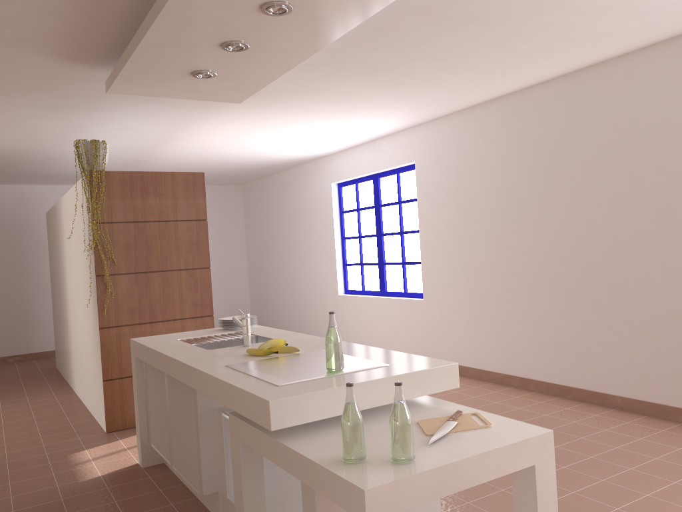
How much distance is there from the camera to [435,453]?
178 centimetres

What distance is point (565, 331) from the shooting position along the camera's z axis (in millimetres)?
4629

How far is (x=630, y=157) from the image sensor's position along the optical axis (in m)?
4.09

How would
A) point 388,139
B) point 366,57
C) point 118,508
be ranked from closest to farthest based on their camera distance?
1. point 118,508
2. point 366,57
3. point 388,139

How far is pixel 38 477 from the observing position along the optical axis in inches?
143

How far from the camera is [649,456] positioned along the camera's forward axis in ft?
11.0

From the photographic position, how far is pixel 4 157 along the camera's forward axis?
6293mm

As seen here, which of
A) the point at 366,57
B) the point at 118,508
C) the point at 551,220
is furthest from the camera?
the point at 551,220

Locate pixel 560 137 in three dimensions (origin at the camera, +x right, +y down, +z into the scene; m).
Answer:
(1.70, -0.91, 4.57)

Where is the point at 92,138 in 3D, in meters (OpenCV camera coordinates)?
(-2.38, -1.13, 5.66)

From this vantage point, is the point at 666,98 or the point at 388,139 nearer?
the point at 666,98

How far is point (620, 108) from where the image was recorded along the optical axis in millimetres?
4130

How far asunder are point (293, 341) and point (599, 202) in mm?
2564

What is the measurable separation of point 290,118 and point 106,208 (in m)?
1.80

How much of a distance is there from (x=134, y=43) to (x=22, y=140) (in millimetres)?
3190

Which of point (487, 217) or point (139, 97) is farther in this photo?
point (487, 217)

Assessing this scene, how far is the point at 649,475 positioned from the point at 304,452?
2172 mm

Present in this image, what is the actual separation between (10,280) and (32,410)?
361 centimetres

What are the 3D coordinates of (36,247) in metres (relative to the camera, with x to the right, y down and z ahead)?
(-4.37, -0.13, 8.49)

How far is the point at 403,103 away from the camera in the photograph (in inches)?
200

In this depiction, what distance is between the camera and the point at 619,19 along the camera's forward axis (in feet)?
11.1

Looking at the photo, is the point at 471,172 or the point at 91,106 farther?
the point at 471,172

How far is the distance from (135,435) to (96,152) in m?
2.14
